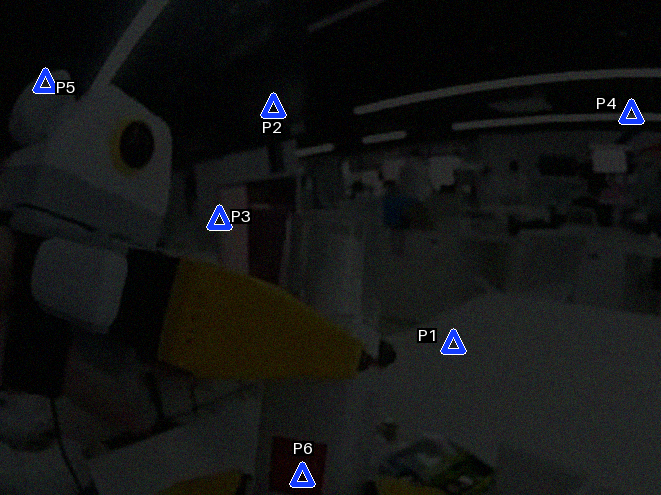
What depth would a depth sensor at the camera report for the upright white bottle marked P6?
3.6 in.
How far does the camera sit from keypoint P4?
158.7 in.
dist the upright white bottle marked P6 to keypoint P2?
24.2 in.
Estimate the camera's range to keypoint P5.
5.5 in.
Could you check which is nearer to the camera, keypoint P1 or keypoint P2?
Keypoint P2.
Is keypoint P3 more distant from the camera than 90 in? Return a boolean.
False
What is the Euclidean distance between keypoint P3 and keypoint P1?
24.6 in.
